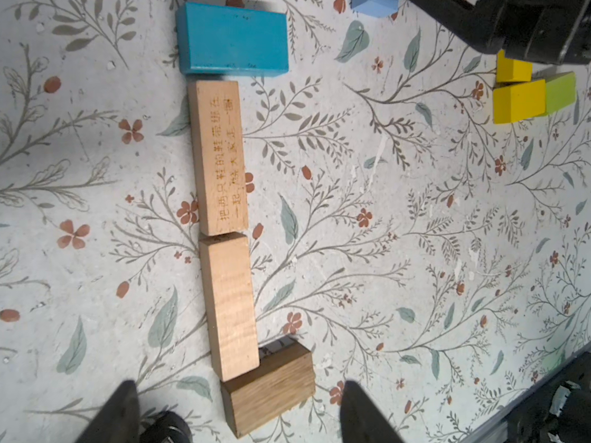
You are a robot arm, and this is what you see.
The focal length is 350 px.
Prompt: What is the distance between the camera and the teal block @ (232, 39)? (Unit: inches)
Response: Looking through the camera, the teal block @ (232, 39) is about 6.7 inches away.

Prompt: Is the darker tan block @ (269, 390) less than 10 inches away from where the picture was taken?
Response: yes

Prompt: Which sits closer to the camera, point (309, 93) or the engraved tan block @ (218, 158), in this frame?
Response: Between point (309, 93) and the engraved tan block @ (218, 158), the one more in the foreground is the engraved tan block @ (218, 158).

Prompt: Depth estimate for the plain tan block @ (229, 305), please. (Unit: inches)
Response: The plain tan block @ (229, 305) is at a depth of 7.7 inches.

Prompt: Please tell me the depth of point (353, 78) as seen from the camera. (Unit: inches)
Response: Relative to the camera, point (353, 78) sits at a depth of 9.5 inches.

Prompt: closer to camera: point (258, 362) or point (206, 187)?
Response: Of point (258, 362) and point (206, 187), nearest the camera position is point (206, 187).

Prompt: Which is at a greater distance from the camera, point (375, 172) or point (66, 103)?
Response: Out of point (375, 172) and point (66, 103), the one further from the camera is point (375, 172).

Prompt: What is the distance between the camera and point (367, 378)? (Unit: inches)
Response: By my estimate, point (367, 378) is 11.6 inches from the camera.

